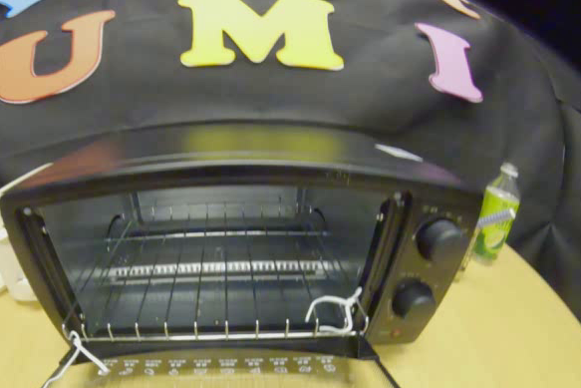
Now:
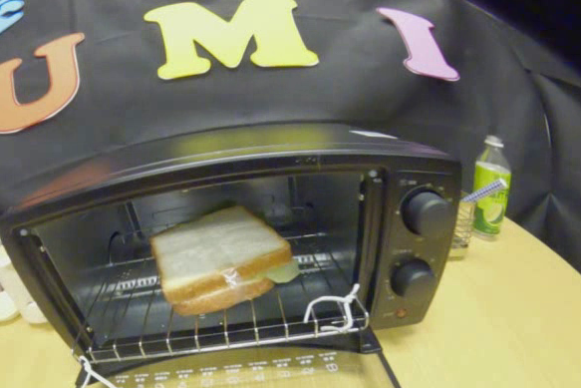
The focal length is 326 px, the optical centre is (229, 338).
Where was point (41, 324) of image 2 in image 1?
[29, 302]
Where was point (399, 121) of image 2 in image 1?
[411, 134]
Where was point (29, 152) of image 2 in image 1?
[36, 123]
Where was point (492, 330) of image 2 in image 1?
[478, 354]
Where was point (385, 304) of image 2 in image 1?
[383, 323]
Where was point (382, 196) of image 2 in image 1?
[401, 220]
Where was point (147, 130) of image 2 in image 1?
[160, 112]
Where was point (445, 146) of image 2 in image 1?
[457, 168]
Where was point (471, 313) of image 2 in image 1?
[460, 335]
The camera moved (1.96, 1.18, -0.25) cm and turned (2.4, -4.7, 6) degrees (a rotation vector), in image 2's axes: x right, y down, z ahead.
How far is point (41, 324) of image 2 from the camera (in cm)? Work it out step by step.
In image 1: (29, 302)
Lens distortion: too large to triangulate
Depth by eye ≈ 40.9 cm
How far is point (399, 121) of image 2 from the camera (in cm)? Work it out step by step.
In image 1: (411, 134)
Lens distortion: too large to triangulate
Depth by eye ≈ 52.2 cm
